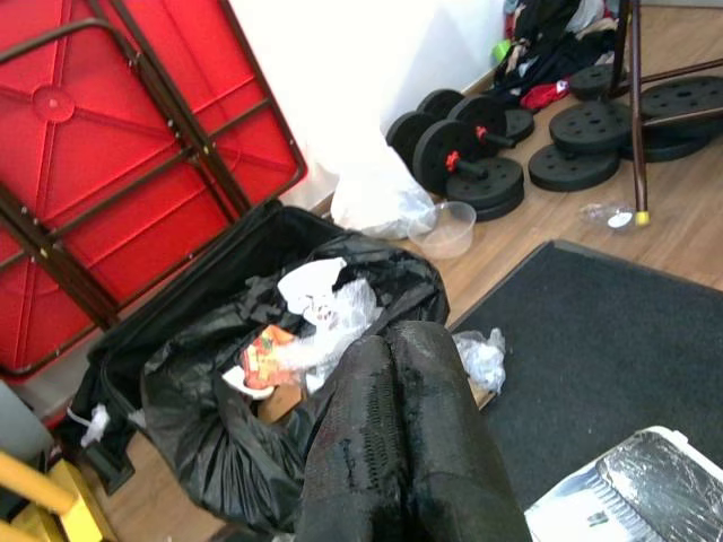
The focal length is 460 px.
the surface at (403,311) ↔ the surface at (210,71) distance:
744 mm.
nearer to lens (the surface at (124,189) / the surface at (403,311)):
The surface at (403,311).
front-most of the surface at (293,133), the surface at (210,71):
The surface at (210,71).
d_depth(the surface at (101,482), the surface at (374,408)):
914 mm.
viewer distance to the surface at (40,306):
967 mm.
